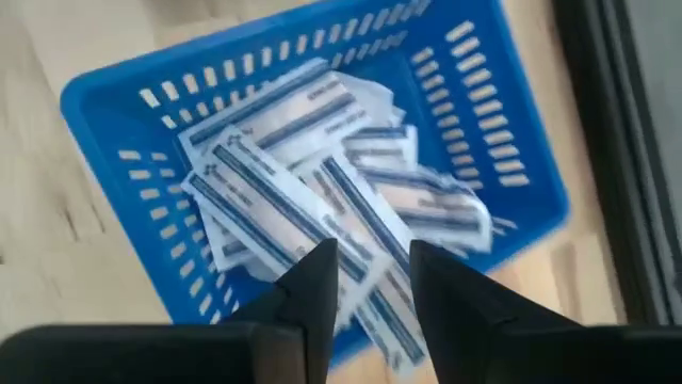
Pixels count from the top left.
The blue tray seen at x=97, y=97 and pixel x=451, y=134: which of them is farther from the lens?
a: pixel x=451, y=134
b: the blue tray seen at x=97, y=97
a: pixel x=451, y=134
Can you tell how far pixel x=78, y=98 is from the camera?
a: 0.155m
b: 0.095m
b: 0.095m
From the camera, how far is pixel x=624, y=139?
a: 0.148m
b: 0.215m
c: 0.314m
b: 0.215m
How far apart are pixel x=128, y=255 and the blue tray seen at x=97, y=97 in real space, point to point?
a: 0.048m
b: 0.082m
b: 0.082m
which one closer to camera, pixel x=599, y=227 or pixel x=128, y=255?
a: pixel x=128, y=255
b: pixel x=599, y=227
a: pixel x=128, y=255
